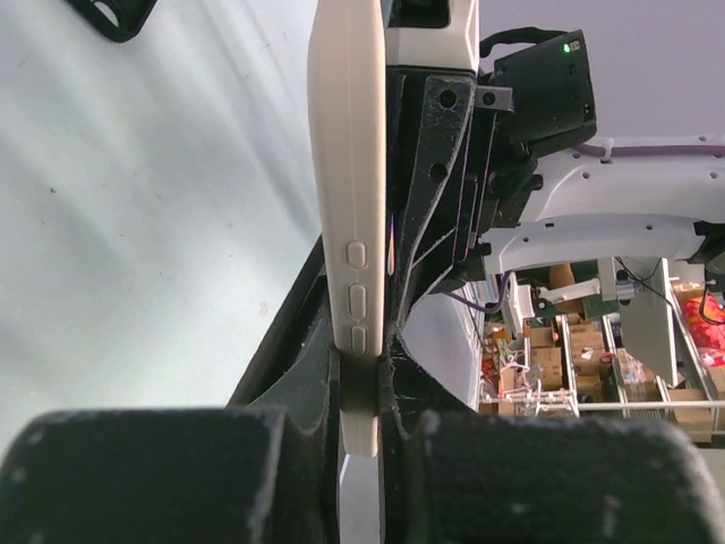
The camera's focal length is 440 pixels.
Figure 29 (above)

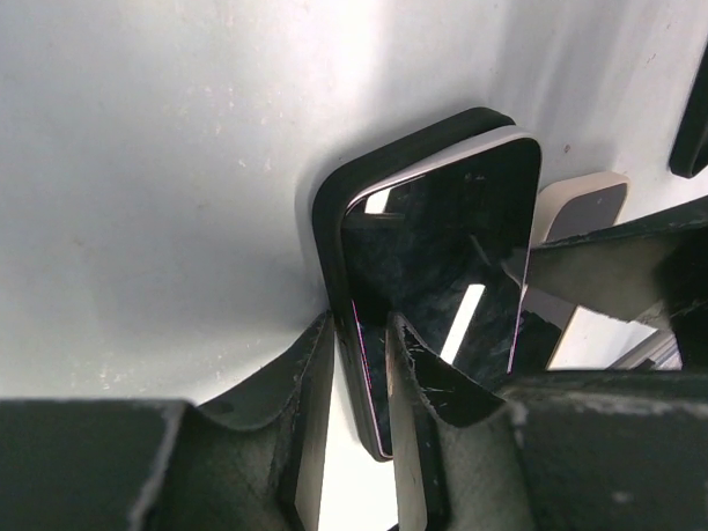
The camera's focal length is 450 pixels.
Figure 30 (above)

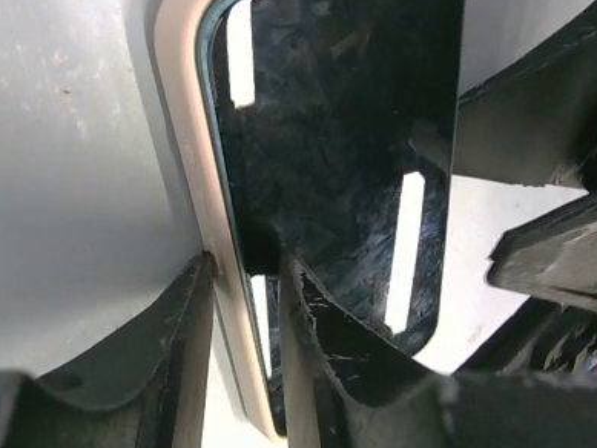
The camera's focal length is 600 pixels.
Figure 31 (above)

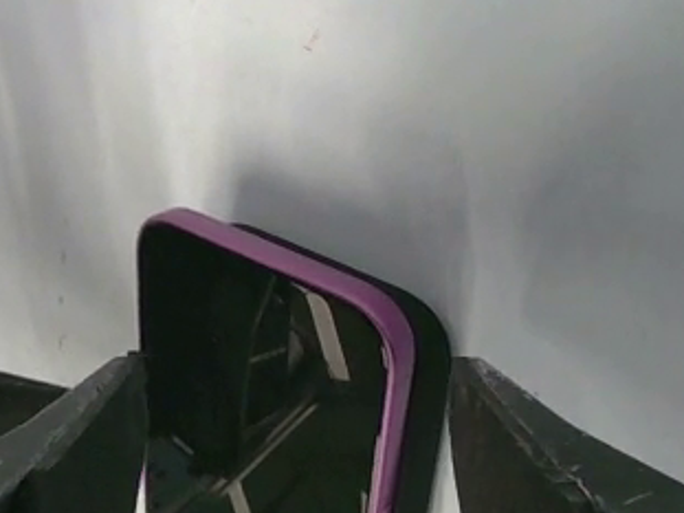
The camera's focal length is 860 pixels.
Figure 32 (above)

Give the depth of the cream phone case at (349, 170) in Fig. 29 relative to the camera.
roughly 7.3 cm
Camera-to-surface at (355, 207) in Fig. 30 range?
roughly 12.0 cm
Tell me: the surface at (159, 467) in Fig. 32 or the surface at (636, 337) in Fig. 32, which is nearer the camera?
the surface at (636, 337) in Fig. 32
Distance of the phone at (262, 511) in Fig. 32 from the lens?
roughly 19.9 cm
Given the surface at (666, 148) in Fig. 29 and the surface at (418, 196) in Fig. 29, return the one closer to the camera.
the surface at (418, 196) in Fig. 29
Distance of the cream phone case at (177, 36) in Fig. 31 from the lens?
roughly 10.8 cm
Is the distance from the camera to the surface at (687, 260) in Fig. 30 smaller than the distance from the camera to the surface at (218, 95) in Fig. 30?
no
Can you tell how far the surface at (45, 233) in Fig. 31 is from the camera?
roughly 11.5 cm
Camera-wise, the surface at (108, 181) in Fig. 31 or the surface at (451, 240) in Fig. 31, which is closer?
the surface at (108, 181) in Fig. 31
